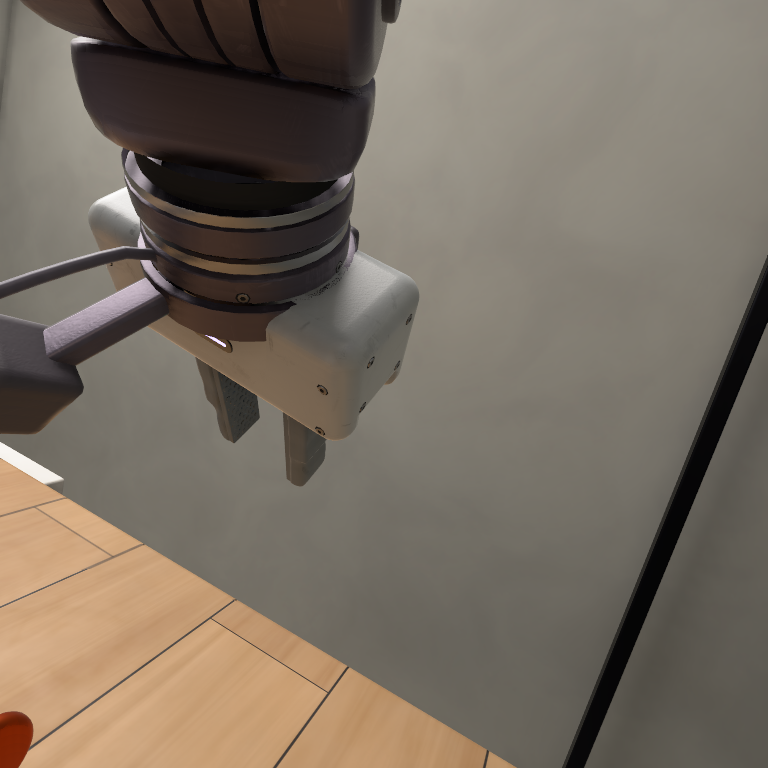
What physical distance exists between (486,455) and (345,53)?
1171 mm

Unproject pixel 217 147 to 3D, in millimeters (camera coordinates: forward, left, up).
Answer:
(109, 39, 56)

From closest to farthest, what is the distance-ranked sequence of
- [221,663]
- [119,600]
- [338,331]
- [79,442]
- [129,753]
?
1. [338,331]
2. [129,753]
3. [221,663]
4. [119,600]
5. [79,442]

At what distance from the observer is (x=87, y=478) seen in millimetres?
1801

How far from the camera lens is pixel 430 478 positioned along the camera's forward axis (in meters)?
1.261

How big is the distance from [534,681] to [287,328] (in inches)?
54.02

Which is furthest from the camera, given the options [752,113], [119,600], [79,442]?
[79,442]

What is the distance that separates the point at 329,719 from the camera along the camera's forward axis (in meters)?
0.444

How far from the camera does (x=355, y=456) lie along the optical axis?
1.345m

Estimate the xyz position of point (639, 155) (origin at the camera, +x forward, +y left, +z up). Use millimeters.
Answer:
(1026, -564, 505)

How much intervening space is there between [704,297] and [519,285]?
387mm

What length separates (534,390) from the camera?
3.749 feet

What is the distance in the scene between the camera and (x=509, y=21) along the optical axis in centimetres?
111.1

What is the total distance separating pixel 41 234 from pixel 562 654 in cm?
227.8

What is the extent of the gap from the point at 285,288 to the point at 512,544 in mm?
1196

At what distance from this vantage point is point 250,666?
47.9 cm

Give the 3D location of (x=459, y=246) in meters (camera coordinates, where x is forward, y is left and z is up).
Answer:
(1.191, -0.194, 0.353)

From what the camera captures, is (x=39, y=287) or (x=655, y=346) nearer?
(x=655, y=346)

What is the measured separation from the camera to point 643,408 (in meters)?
1.054

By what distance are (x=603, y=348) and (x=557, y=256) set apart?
24.2 cm

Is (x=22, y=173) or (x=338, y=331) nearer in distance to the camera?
(x=338, y=331)

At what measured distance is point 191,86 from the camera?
0.341 ft

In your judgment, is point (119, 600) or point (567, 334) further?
point (567, 334)
